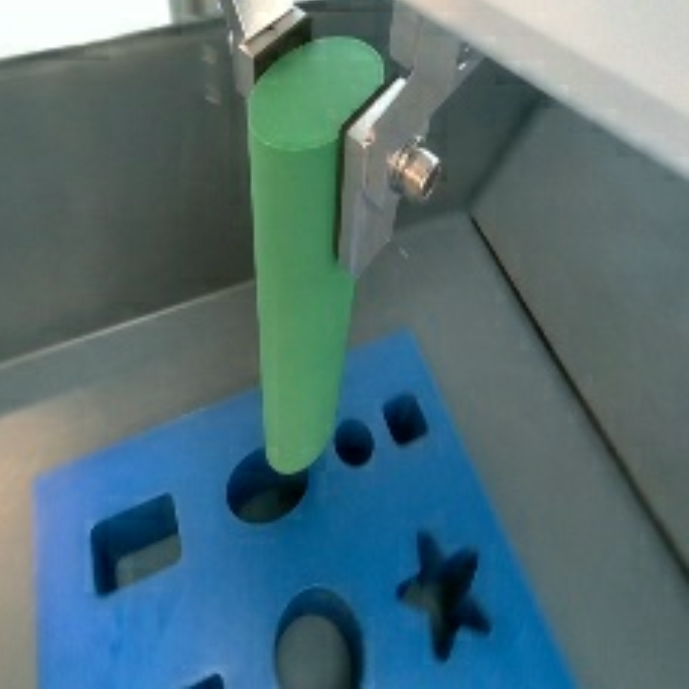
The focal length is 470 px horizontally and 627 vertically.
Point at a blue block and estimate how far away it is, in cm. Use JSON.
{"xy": [391, 536], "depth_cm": 24.1}
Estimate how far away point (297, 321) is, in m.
0.145
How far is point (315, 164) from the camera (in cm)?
11.0
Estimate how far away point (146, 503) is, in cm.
24.6
